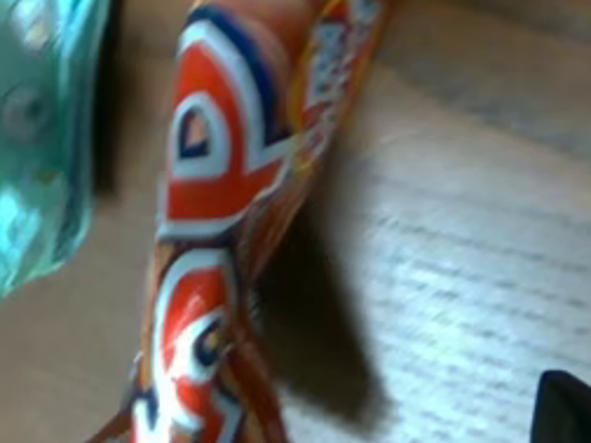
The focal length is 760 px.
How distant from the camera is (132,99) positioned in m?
0.16

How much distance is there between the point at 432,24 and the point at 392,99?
0.049ft

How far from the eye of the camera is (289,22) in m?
0.10

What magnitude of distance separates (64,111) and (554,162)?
93mm

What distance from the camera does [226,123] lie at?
106mm

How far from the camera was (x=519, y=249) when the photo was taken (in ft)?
0.45

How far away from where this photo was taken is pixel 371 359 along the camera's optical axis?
0.515 ft

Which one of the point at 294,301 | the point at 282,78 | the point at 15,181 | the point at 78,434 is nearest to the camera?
the point at 282,78

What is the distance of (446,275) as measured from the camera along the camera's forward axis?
0.14 meters

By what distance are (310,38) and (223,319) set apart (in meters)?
0.04

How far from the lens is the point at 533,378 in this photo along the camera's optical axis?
14.5cm

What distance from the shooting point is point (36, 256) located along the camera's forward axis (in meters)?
0.15

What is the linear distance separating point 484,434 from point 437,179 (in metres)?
0.05

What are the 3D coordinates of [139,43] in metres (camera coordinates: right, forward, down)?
(-0.032, 0.154, -0.037)

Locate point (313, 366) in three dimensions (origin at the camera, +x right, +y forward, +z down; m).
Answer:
(0.003, 0.163, 0.030)

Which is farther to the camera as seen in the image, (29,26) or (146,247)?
(146,247)

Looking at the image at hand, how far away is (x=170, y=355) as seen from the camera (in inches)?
4.55

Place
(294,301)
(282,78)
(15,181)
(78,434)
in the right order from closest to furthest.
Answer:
(282,78)
(15,181)
(294,301)
(78,434)

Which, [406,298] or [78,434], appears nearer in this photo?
[406,298]

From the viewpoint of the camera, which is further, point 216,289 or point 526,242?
point 526,242

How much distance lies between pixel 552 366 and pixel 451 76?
5.6 centimetres

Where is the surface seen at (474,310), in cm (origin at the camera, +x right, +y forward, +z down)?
(3.3, 14.5, 1.6)

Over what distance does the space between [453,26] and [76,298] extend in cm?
11.1
